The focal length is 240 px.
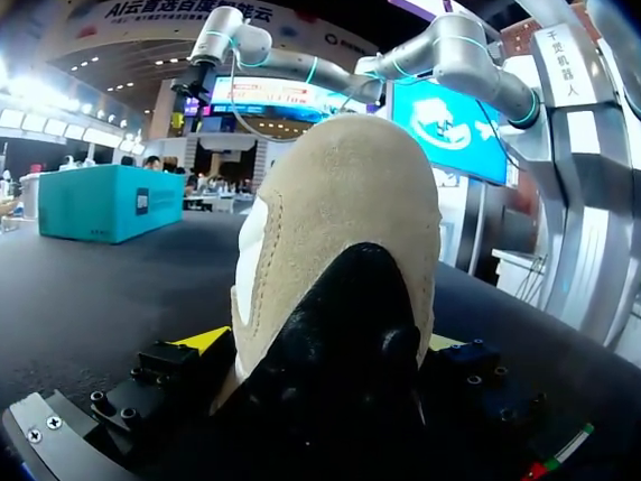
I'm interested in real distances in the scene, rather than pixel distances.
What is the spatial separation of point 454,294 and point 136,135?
8151 millimetres

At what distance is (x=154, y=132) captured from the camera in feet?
16.79

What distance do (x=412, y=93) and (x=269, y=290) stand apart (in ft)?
5.83

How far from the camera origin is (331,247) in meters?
0.06

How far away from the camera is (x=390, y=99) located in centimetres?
134.0

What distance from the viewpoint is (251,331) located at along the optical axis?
0.207 ft

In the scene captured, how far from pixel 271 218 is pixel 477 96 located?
53.9 centimetres

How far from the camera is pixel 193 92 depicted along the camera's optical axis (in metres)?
0.44

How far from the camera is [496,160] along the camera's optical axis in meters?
1.45

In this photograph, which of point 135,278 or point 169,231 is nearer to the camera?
point 135,278

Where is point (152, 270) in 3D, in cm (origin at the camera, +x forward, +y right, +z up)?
(23.5, -20.4, -3.6)

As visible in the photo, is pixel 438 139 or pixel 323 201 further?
pixel 438 139

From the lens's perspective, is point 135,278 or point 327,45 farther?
point 327,45

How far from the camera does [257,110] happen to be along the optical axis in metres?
5.93

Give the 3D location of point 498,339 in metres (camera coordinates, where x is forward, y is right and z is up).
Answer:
(0.160, 0.165, -0.091)

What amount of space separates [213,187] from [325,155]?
416.6cm

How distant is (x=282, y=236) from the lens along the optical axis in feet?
0.21

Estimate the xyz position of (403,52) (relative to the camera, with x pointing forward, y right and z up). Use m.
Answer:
(0.422, 0.206, 0.466)

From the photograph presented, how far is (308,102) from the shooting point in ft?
19.65

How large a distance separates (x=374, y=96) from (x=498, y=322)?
2.355ft

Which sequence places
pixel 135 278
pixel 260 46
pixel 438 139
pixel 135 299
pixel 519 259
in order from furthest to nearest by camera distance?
pixel 438 139, pixel 519 259, pixel 260 46, pixel 135 278, pixel 135 299

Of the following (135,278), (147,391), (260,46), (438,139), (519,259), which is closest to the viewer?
(147,391)

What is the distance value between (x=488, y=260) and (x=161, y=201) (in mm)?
2234
